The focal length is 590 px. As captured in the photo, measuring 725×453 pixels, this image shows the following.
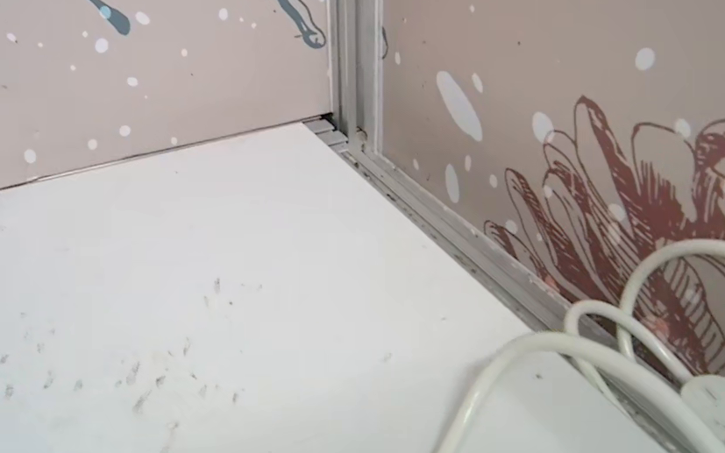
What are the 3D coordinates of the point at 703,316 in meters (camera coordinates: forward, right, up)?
(0.319, 0.176, -0.044)

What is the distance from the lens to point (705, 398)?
28.5cm

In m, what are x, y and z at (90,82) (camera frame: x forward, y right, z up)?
(0.484, -0.229, 0.112)

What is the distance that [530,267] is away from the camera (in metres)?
0.434

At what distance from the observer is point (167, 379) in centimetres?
28.2

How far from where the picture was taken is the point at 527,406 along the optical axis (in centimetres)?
27.2

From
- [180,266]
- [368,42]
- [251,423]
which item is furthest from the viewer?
[368,42]

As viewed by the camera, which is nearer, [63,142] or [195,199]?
[195,199]

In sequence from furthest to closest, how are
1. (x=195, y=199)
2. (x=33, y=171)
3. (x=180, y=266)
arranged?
(x=33, y=171) → (x=195, y=199) → (x=180, y=266)

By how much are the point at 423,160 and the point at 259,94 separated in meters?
0.166

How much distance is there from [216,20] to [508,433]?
15.91 inches

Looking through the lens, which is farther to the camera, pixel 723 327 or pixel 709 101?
pixel 723 327

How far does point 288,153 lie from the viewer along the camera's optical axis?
489mm

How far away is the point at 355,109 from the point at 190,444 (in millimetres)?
387

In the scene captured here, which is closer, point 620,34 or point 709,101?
point 709,101

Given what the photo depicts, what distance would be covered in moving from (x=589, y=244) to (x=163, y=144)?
36.8cm

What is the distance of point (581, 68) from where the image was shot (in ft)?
1.145

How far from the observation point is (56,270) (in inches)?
14.00

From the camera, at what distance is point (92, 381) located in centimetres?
27.9

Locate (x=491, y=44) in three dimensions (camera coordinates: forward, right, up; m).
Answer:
(0.413, 0.085, 0.114)

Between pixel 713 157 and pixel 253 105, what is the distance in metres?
0.386

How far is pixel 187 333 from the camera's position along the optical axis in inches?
12.16

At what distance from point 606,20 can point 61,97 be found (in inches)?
16.04
